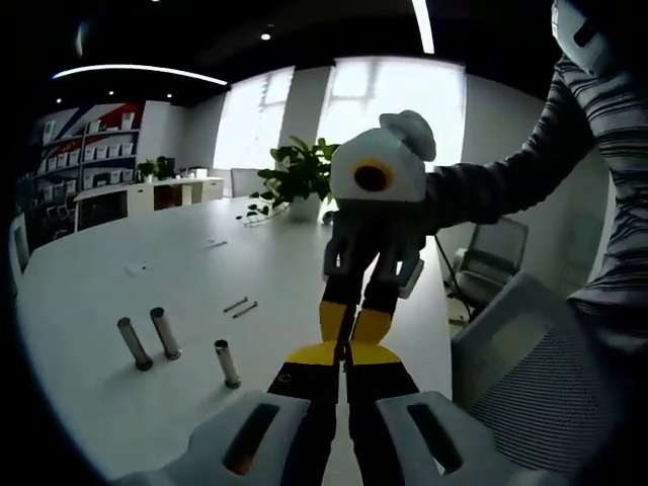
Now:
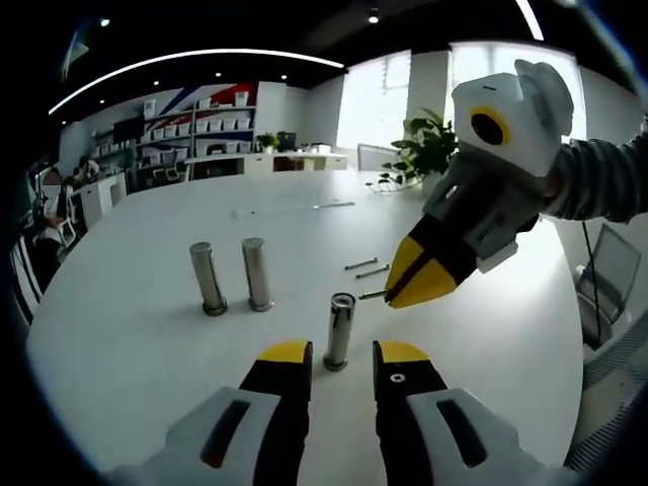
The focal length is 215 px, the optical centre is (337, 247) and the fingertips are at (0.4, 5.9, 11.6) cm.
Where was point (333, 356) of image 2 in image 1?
[229, 379]
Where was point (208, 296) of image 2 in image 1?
[137, 356]
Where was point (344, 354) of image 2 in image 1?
[235, 376]
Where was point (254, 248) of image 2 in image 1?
[159, 319]
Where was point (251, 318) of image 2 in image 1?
[171, 365]
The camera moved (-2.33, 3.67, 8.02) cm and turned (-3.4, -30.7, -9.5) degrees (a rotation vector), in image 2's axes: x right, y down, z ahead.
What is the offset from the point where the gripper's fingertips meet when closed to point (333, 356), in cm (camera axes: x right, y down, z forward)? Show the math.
In image 1: (229, 379)
Lens distortion: too large to triangulate
Depth ≈ 13.3 cm
Right of the camera ≈ -0.3 cm
Down from the camera ≈ 7.4 cm
Offset = (right, down, depth) − fingertips = (-0.3, 7.4, 13.3) − (0.4, 5.9, 11.6) = (-0.7, 1.5, 1.7) cm
Between the fingers? no
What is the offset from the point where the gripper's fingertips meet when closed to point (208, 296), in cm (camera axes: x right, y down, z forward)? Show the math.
In image 1: (137, 356)
Lens distortion: too large to triangulate
Depth ≈ 15.8 cm
Right of the camera ≈ -11.2 cm
Down from the camera ≈ 4.2 cm
Offset = (right, down, depth) − fingertips = (-11.2, 4.2, 15.8) − (0.4, 5.9, 11.6) = (-11.6, -1.7, 4.2) cm
Between the fingers? no
